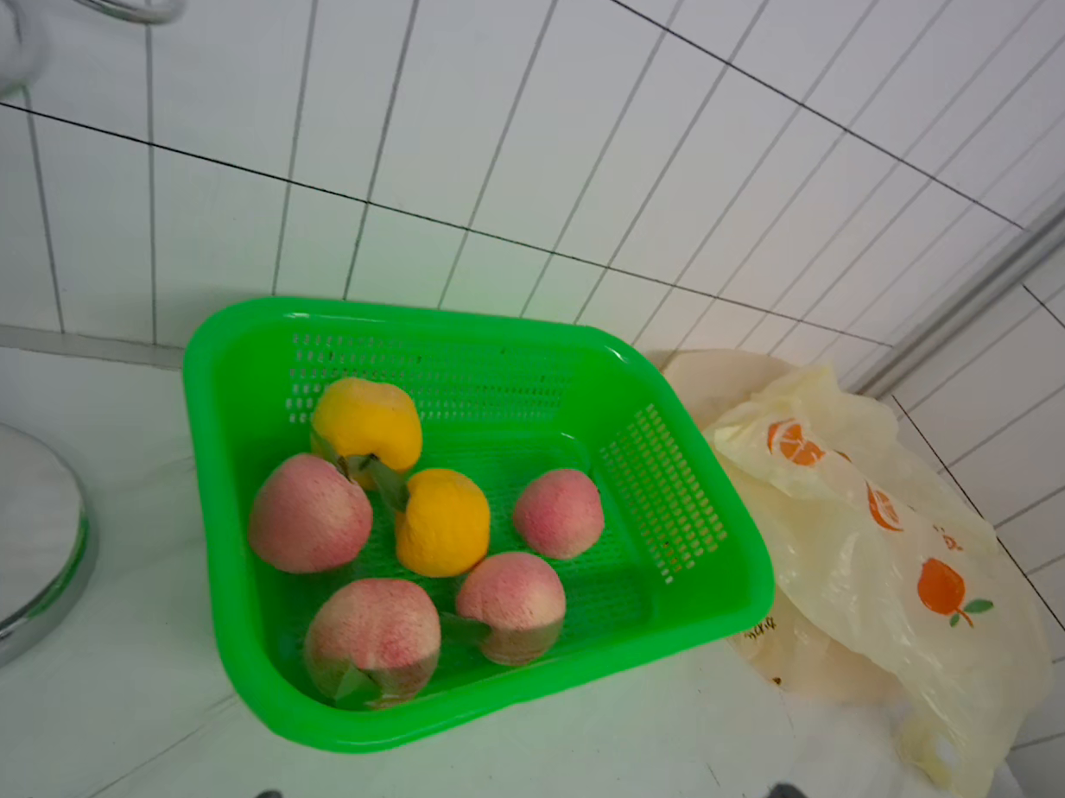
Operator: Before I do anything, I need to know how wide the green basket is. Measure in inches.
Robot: 10.3
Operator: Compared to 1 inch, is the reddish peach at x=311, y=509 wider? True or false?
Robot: True.
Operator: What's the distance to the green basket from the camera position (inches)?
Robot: 20.6
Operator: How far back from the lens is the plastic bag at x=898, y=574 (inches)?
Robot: 17.8
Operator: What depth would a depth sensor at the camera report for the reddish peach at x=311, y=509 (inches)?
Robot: 12.9
